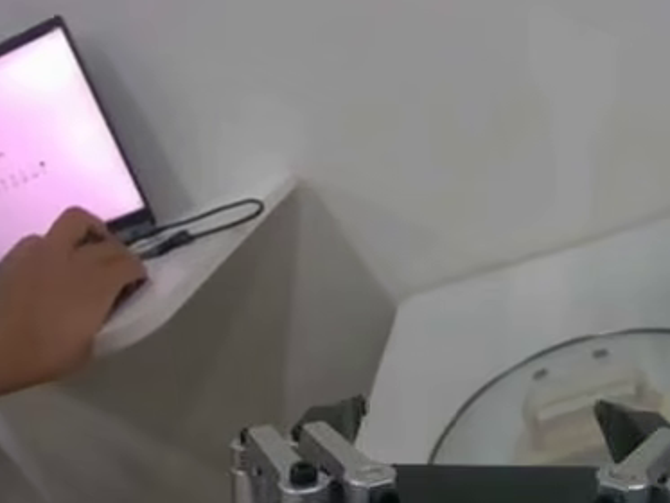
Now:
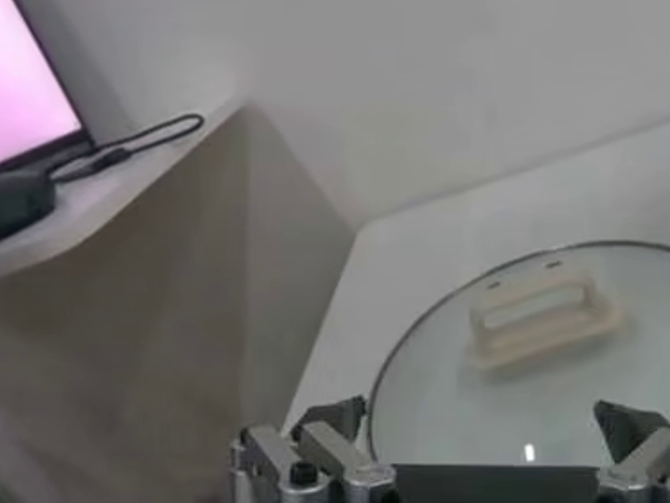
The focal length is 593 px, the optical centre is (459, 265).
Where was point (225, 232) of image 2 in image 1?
[271, 304]
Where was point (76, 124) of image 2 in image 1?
[139, 204]
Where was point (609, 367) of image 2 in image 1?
hidden
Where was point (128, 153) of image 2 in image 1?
[191, 237]
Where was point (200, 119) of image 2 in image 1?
[259, 204]
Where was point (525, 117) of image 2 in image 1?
[565, 199]
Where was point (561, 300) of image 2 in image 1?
[613, 396]
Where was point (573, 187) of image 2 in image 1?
[615, 270]
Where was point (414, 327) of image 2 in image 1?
[461, 412]
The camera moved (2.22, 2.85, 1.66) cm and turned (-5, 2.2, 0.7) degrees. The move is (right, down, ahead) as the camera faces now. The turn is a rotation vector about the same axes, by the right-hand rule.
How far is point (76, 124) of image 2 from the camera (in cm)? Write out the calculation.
In image 1: (139, 204)
Lens distortion: small
Without the rotation = (139, 204) rotated by (5, -2.2, -0.7) degrees = (104, 153)
Shift in y = 153 − 124 = 29 px
Pixels from centre = 153 − 265 = -112 px
Depth = (focal length × move down − pixels from centre × move ahead) / shift = (593 × 2.85 − (-112) × 1.66) / 29 = (1690.05 − (-185.92)) / 29 = 1875.97 / 29 = 64.7 cm
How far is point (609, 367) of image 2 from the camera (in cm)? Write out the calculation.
In image 1: hidden, so can't triangulate
Depth ≈ 39.1 cm
